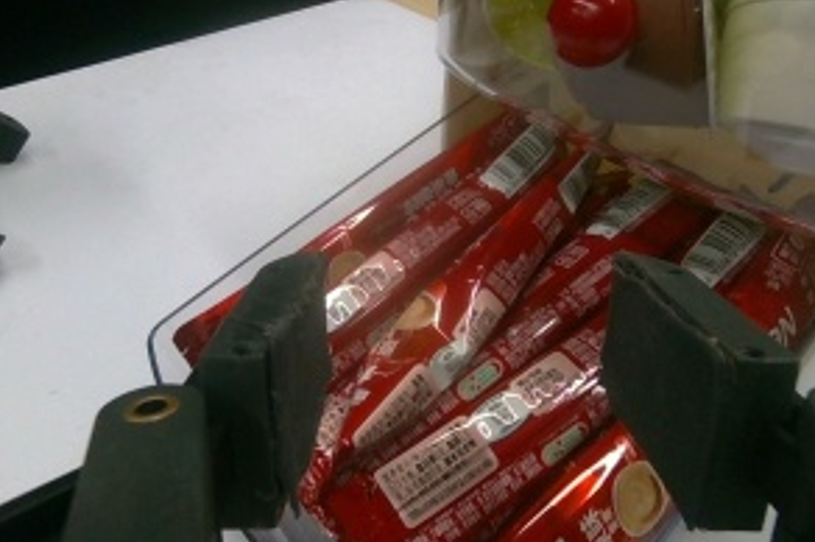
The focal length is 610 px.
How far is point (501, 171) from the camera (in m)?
0.198
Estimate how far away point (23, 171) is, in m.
0.321
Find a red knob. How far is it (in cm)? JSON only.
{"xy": [593, 9], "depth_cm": 11.4}
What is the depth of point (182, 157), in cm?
33.3
